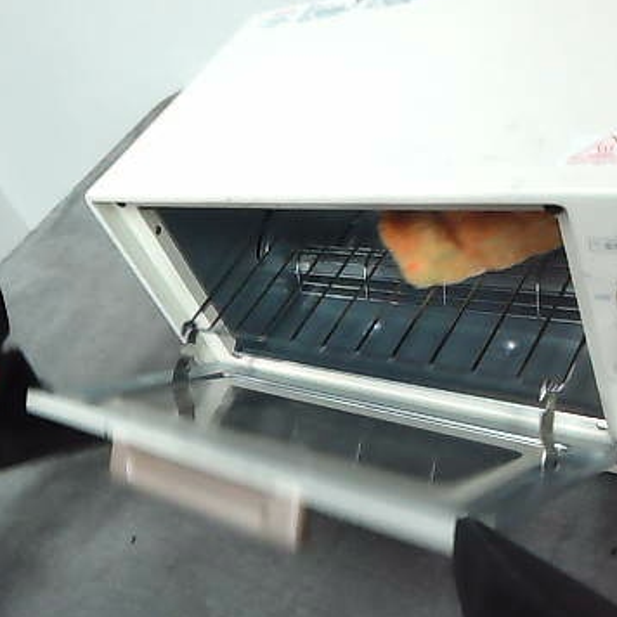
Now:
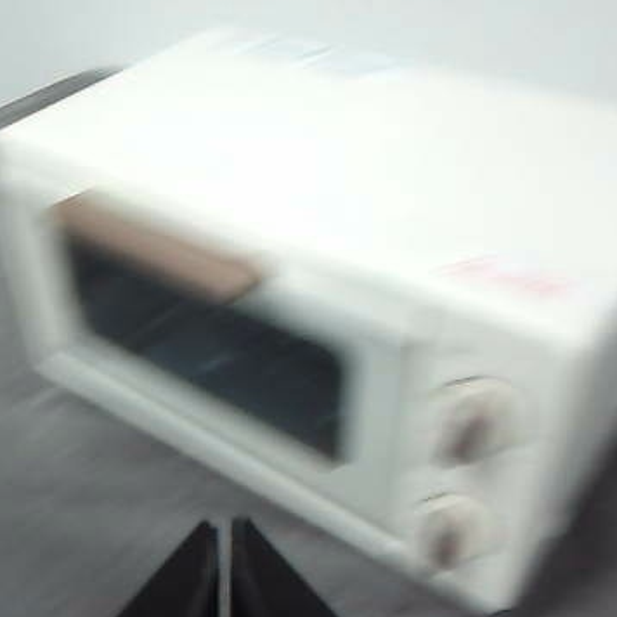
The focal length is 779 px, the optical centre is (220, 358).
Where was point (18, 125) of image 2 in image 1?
[117, 166]
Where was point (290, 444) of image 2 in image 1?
[469, 390]
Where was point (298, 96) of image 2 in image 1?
[371, 34]
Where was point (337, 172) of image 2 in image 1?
[430, 98]
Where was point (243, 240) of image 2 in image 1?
[351, 202]
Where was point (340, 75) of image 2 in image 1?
out of view
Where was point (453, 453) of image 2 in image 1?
out of view
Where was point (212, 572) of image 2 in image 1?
on the gripper
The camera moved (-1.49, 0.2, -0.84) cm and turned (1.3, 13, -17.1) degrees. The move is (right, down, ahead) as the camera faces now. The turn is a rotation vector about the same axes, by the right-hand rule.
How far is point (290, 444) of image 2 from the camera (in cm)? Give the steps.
In image 1: (469, 390)
Lens distortion: small
With the camera's turn undone = (469, 390) rotated by (-1.3, -13, 17.1) degrees = (265, 449)
Disparity in x = 265 − 290 = -25 px
Pixels from centre = 265 − 220 = 45 px
Depth = (focal length × move right − pixels from centre × move ahead) ÷ disparity = (779 × (-1.49) − 45 × (-0.84)) ÷ (-25) = (-1160.71 − (-37.8)) ÷ (-25) = -1122.91 ÷ (-25) = 44.9 cm
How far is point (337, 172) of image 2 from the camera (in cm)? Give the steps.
In image 1: (430, 98)
Lens distortion: small
With the camera's turn undone = (430, 98) rotated by (-1.3, -13, 17.1) degrees = (311, 172)
Disparity in x = 311 − 337 = -26 px
Pixels from centre = 311 − 220 = 91 px
Depth = (focal length × move right − pixels from centre × move ahead) ÷ disparity = (779 × (-1.49) − 91 × (-0.84)) ÷ (-26) = (-1160.71 − (-76.44)) ÷ (-26) = -1084.27 ÷ (-26) = 41.7 cm
